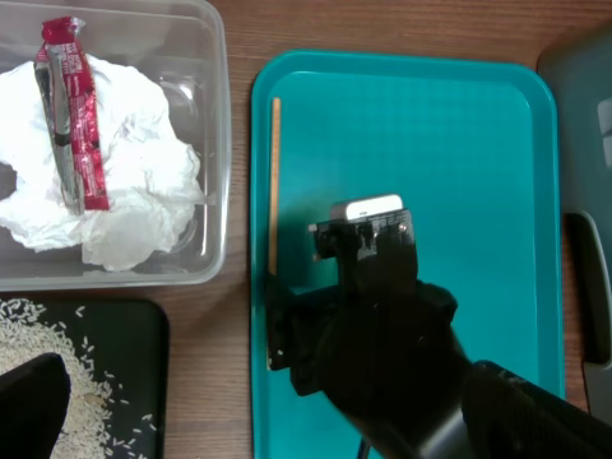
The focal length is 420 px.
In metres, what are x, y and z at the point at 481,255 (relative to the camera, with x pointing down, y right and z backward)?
(0.026, 0.171, -0.424)

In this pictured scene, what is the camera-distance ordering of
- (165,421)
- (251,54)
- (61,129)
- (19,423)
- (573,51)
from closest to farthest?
(19,423) → (61,129) → (165,421) → (251,54) → (573,51)

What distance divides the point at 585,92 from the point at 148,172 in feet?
1.32

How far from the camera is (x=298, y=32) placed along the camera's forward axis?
38.8 centimetres

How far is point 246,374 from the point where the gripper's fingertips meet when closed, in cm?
28.9

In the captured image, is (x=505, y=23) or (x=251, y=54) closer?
(x=251, y=54)

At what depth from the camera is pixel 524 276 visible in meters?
0.43

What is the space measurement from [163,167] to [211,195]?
5.1 centimetres

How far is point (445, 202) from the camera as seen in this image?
0.42m

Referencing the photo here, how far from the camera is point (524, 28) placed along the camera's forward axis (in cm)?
44.8

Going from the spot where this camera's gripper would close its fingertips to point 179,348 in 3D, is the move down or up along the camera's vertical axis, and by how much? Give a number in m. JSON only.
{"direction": "down", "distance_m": 0.069}

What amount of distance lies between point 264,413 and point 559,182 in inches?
14.59

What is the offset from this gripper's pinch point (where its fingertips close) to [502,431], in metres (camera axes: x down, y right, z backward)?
(0.006, 0.049, 0.010)

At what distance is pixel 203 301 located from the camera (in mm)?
357

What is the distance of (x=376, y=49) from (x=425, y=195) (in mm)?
149

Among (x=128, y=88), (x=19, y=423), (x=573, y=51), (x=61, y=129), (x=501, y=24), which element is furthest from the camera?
(x=501, y=24)

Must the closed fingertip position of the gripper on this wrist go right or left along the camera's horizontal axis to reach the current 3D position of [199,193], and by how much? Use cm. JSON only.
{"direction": "left", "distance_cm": 7.7}

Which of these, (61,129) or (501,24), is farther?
(501,24)

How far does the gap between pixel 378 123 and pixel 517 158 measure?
15.2cm

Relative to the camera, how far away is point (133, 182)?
1.034ft

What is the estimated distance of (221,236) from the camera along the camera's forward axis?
13.94 inches

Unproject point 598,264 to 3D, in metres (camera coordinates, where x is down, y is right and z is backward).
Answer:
(0.034, 0.279, -0.421)

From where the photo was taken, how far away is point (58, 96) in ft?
0.81

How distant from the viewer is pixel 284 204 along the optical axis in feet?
1.24

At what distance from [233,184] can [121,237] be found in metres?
0.11

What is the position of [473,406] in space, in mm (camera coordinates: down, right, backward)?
(39, 37, -96)

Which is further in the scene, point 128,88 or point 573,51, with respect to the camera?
point 573,51
